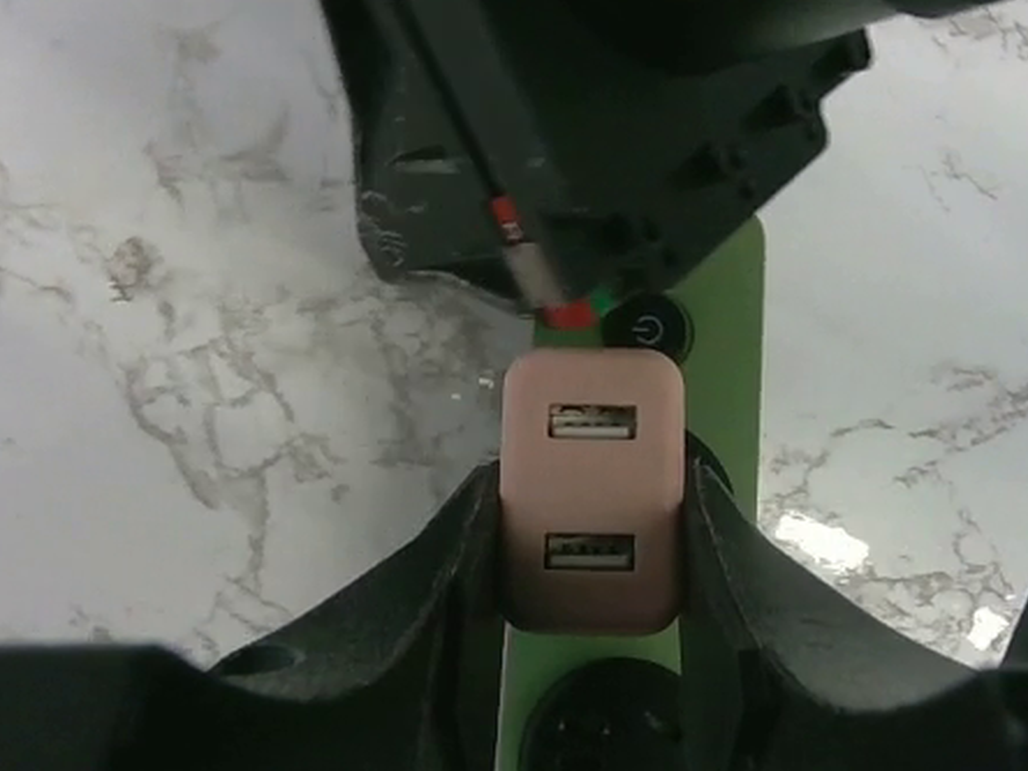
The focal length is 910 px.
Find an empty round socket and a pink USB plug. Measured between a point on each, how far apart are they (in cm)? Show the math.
Empty round socket: at (607, 762), depth ~ 16.1 cm
Pink USB plug: at (589, 487), depth ~ 12.4 cm
Offset across the image ~ 5.4 cm
Depth offset = 16.1 - 12.4 = 3.7 cm
Distance = sqrt(offset across the image**2 + depth offset**2) = sqrt(5.4**2 + 3.7**2) = 6.5 cm
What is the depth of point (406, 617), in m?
0.086
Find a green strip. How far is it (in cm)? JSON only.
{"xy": [725, 369], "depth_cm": 17.5}
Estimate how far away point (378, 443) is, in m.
0.200
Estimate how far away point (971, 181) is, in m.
0.239
